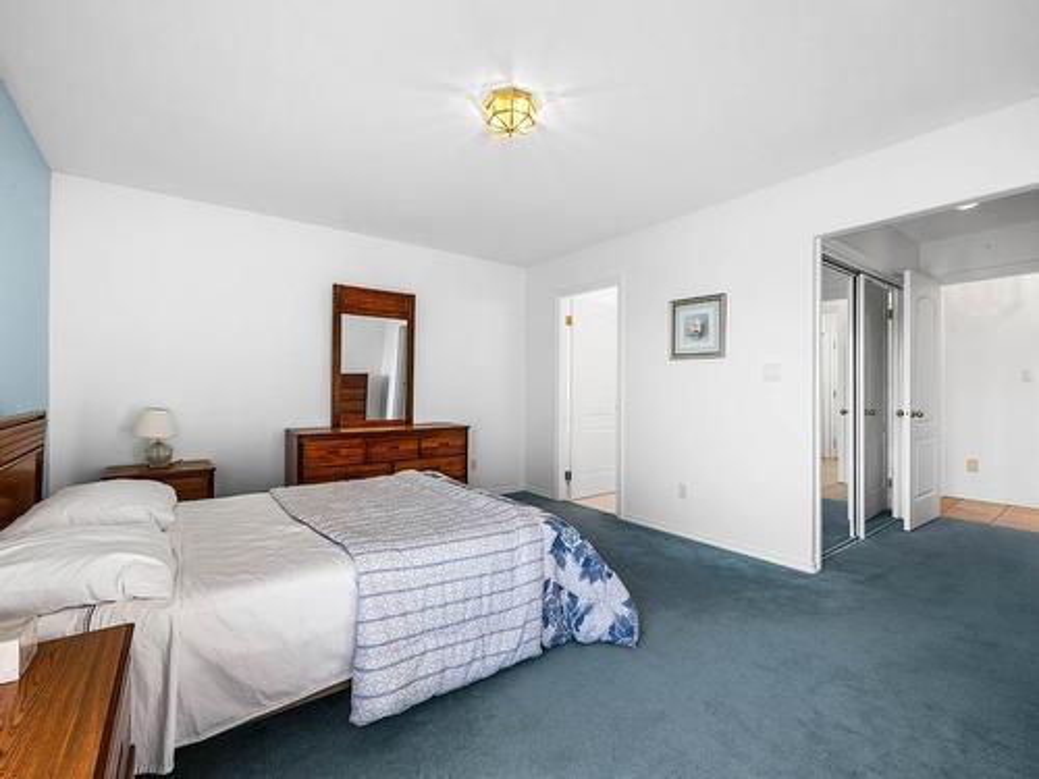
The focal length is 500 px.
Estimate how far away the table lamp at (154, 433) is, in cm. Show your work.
Edges: (154, 407), (154, 467)
Physical size: about 37.9 cm
Size in pixels = 467 - 407 = 60 px
Distance from the camera = focal length * physical size / size in pixels = 500 * 37.9 / 60 = 315.8 cm
